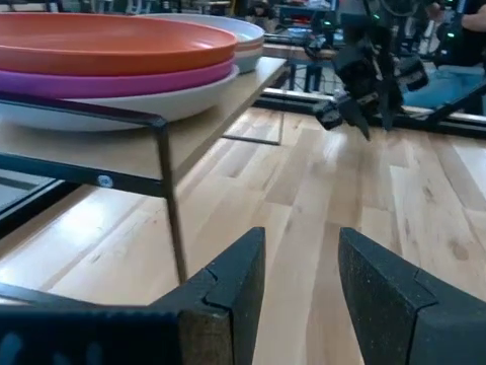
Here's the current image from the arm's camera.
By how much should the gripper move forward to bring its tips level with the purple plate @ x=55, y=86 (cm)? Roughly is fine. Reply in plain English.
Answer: The forward distance from the fingertips along the gripper's axis to the purple plate @ x=55, y=86 is 8 cm.
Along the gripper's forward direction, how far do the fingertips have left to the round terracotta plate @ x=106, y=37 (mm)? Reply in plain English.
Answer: The gripper's remaining advance to be level with the round terracotta plate @ x=106, y=37 is 235 mm.
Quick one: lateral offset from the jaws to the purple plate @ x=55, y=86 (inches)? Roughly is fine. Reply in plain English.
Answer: The arm's lateral step to align the jaws with the purple plate @ x=55, y=86 is 5 in left.
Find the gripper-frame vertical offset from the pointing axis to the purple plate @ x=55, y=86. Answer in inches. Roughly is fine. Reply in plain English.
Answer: For the arm to point straight at the purple plate @ x=55, y=86, its up/down shift in the gripper's own frame is 2 in up.
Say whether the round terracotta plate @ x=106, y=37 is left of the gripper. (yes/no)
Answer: Yes
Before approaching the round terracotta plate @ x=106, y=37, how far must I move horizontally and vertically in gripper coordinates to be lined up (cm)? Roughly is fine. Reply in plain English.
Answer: The in-plane displacement from the gripper axis to the round terracotta plate @ x=106, y=37 amounts to 17 cm left and 8 cm up.
